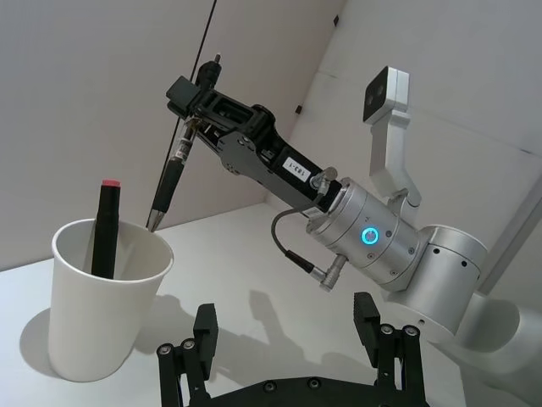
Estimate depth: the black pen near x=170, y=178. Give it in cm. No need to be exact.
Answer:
About 25 centimetres.
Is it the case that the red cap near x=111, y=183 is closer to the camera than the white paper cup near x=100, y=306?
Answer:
No.
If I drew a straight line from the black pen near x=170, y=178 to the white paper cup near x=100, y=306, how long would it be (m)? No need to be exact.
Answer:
About 0.10 metres.
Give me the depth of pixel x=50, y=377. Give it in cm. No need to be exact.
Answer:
About 26 centimetres.
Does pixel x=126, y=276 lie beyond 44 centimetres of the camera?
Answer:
No.
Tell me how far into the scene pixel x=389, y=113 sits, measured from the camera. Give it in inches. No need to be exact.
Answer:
About 12 inches.
